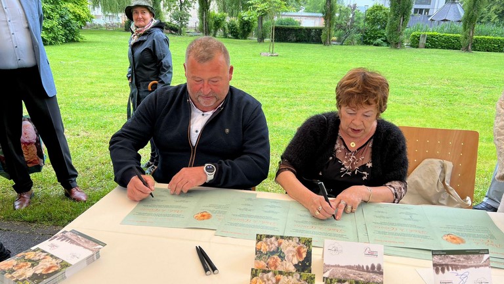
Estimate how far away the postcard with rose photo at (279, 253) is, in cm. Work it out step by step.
Endpoints: (254, 251), (311, 255)
Physical span ≈ 16.4 cm
Apparent span = √((311 - 254)² + (255 - 251)²) = 57 px
Focal length ≈ 360 px
Depth = focal length × physical span / apparent span = 360 × 16.4 / 57 = 103.6 cm
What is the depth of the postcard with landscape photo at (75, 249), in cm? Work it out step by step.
Endpoints: (36, 247), (105, 244)
Physical span ≈ 20.5 cm
Apparent span = √((105 - 36)² + (247 - 244)²) = 69 px
Depth = focal length × physical span / apparent span = 360 × 20.5 / 69 = 107.0 cm
